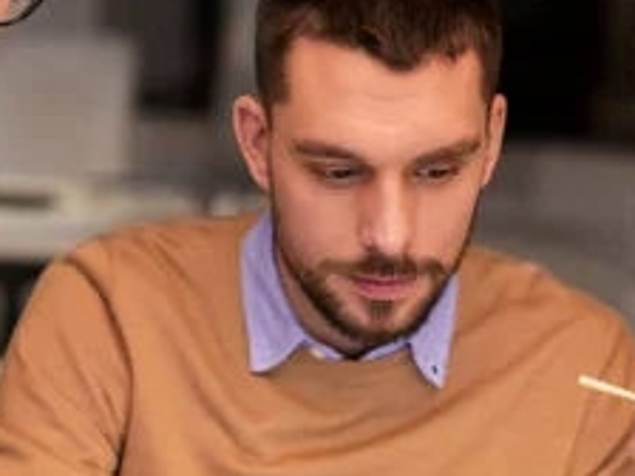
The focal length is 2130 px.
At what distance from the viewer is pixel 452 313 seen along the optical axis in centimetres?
184

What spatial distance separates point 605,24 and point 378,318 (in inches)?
269

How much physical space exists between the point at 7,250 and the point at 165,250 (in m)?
2.84

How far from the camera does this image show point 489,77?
175 cm

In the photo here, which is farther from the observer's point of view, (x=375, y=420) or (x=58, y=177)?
(x=58, y=177)

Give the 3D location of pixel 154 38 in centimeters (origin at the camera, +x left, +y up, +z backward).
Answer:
(64, 78, -834)

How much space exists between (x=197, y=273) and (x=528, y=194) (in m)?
6.57

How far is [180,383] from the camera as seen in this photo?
1.77m

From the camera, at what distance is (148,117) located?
8.37m

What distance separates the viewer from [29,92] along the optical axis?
21.4 ft

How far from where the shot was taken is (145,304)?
70.7 inches

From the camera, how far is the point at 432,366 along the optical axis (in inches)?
71.1

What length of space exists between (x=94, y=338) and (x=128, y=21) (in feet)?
21.6

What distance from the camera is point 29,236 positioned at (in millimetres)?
4705

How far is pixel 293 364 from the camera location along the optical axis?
180cm

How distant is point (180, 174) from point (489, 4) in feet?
21.6

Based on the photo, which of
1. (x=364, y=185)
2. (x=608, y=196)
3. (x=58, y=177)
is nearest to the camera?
(x=364, y=185)

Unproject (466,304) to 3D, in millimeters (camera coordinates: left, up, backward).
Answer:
(-131, -59, -1875)

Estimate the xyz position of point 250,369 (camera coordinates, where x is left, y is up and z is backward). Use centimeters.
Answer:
(6, -11, -179)

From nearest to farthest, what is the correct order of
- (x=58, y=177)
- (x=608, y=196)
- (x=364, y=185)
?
(x=364, y=185)
(x=58, y=177)
(x=608, y=196)

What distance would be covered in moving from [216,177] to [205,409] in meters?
4.77

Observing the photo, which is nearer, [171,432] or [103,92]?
[171,432]
